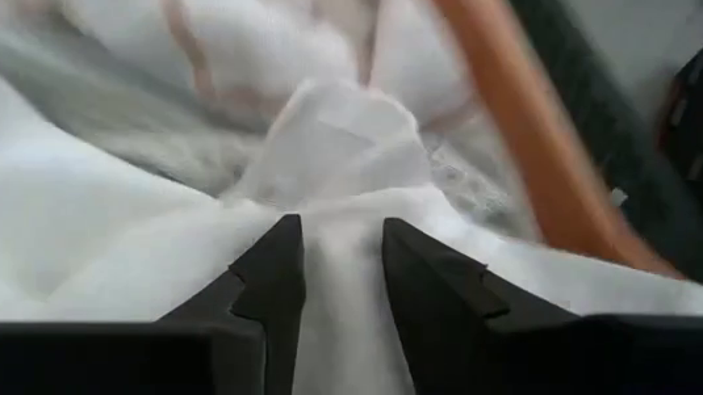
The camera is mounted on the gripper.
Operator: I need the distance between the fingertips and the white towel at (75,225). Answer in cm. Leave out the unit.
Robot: 7.4
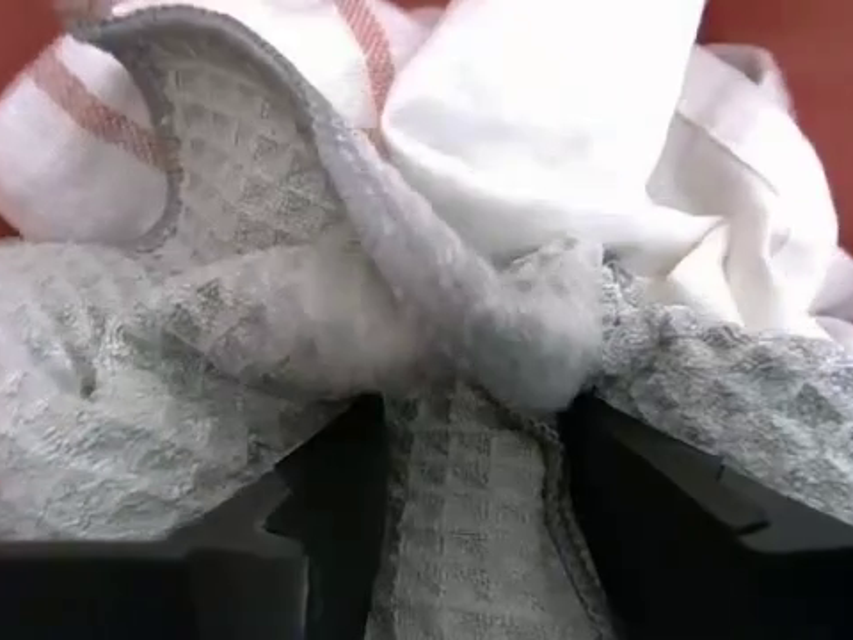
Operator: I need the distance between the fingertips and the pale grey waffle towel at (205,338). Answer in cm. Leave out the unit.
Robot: 5.1
